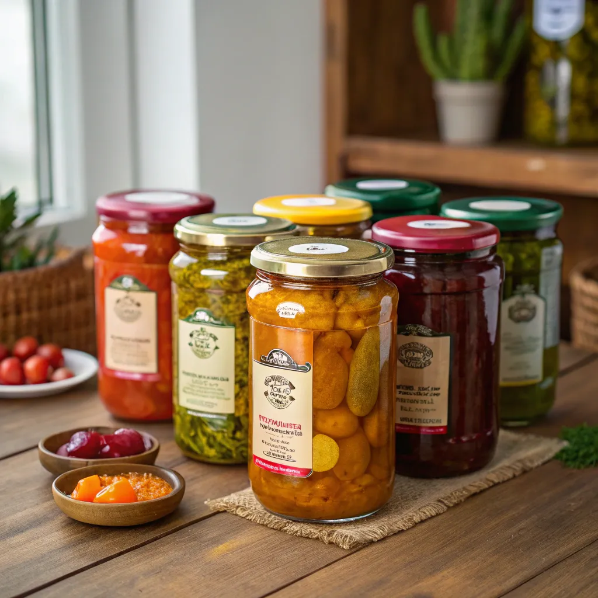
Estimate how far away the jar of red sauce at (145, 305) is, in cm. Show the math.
Opposite edges: (161, 190), (114, 417)
Actual size ≈ 16.1 cm
Size in pixels = √((161 − 114)² + (417 − 190)²) = 232 px
Focal length ≈ 1800 px
Distance = focal length × actual size ÷ size in pixels = 1800 × 16.1 ÷ 232 = 124.9 cm
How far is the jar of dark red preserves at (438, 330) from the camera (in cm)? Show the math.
Opposite edges: (433, 215), (459, 475)
Actual size ≈ 16.9 cm
Size in pixels = √((459 − 433)² + (475 − 215)²) = 261 px
Distance = focal length × actual size ÷ size in pixels = 1800 × 16.9 ÷ 261 = 116.6 cm
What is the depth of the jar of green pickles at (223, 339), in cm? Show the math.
Opposite edges: (242, 214), (187, 457)
Actual size ≈ 16.2 cm
Size in pixels = √((242 − 187)² + (457 − 214)²) = 249 px
Distance = focal length × actual size ÷ size in pixels = 1800 × 16.2 ÷ 249 = 117.1 cm
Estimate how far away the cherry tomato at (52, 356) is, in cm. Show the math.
Opposite edges: (40, 345), (63, 365)
Actual size ≈ 2.4 cm
Size in pixels = √((63 − 40)² + (365 − 345)²) = 30 px
Distance = focal length × actual size ÷ size in pixels = 1800 × 2.4 ÷ 30 = 144.0 cm
